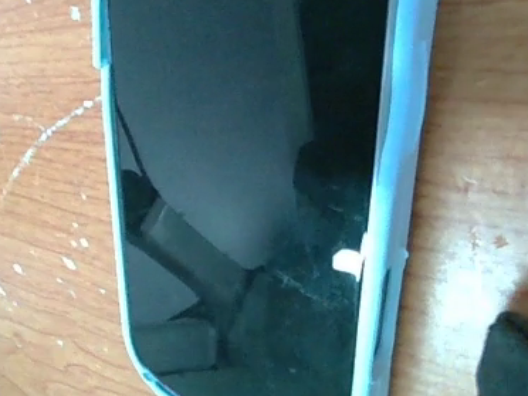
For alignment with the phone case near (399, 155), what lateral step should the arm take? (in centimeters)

2.5 to the right

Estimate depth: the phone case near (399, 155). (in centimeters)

8.7

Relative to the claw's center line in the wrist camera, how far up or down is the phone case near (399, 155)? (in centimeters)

3.1 up

